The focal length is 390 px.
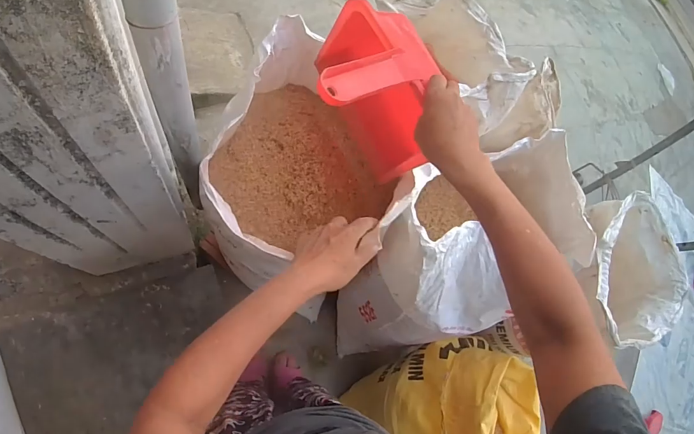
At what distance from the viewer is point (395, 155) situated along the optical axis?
66.6 centimetres

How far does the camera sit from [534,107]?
0.825 metres

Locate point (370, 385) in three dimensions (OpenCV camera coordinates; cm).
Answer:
(8.9, 54.6, 119.4)

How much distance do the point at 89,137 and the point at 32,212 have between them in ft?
0.777

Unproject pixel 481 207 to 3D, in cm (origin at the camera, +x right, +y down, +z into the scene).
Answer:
(13.5, -0.9, 37.4)

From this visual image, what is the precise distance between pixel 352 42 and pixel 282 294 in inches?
14.26

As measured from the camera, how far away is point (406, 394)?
1.009 meters

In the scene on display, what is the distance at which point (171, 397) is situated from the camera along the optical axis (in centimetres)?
30.0

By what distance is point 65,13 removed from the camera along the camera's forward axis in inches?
8.03

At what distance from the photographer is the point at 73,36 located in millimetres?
230

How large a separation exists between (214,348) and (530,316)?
1.008 feet

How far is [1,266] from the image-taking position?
95.0cm

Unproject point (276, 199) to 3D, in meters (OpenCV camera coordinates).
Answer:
(-0.121, -0.031, 0.668)

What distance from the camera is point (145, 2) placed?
0.309 metres

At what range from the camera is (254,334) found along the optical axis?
0.368 meters

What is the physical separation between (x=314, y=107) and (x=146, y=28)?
1.365ft
